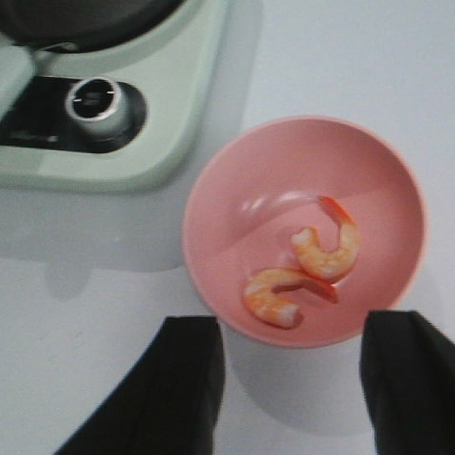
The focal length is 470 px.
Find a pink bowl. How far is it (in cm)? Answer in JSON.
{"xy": [252, 196], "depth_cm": 30.4}
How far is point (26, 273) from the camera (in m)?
0.325
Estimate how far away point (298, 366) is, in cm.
29.0
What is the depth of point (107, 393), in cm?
29.3
